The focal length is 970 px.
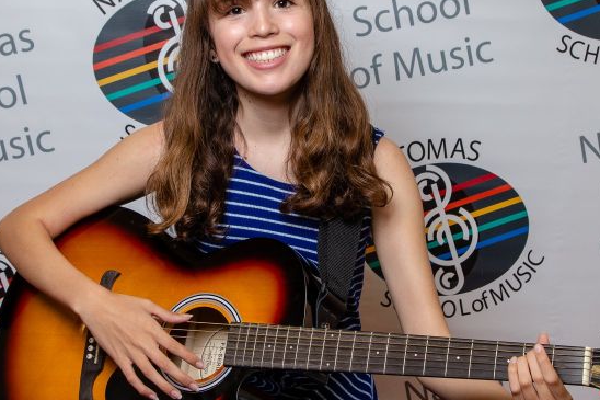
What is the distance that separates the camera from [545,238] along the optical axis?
8.60ft

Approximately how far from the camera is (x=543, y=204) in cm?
261

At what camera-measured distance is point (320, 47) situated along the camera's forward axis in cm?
178

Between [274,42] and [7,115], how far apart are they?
1149mm

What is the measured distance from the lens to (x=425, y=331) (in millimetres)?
1690

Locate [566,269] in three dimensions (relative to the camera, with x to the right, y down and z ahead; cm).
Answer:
(72, 19, 263)

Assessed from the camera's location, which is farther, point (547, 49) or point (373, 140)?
point (547, 49)

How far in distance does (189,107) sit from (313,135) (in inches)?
9.7

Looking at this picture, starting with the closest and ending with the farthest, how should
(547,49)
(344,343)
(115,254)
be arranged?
(344,343) < (115,254) < (547,49)

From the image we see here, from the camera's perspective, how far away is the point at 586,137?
8.46 ft

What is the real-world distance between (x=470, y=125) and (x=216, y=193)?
41.2 inches

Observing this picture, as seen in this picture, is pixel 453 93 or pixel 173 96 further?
pixel 453 93

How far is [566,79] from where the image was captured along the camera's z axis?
8.41 ft

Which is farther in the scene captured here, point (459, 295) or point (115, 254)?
point (459, 295)

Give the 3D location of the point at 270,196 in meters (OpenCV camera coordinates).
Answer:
(-0.05, -0.01, 1.76)

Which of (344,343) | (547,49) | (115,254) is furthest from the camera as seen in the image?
(547,49)

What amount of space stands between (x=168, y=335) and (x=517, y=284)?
135cm

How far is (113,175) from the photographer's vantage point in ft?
5.94

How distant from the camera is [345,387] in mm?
1694

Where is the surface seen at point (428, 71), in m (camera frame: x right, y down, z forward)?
(0.34, -0.34, 2.57)

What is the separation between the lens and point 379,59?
2562 millimetres

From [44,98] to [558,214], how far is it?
1418mm

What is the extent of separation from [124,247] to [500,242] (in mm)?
1238
